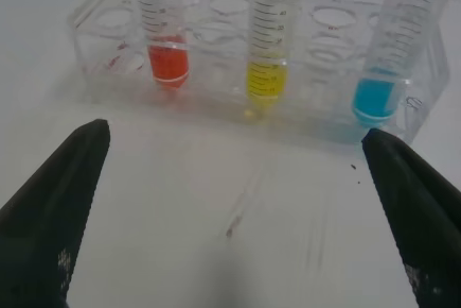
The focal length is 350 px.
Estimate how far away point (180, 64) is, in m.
0.244
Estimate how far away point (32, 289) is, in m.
0.072
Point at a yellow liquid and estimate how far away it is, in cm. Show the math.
Location: (267, 75)
Edge pixels: (246, 83), (283, 88)
Size in pixels = sqrt((283 - 246)^2 + (88 - 83)^2) = 37 px
Real size: about 2.5 cm
Depth = focal length * real size / size in pixels = 350 * 2.5 / 37 = 23.6 cm
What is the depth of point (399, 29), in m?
0.184
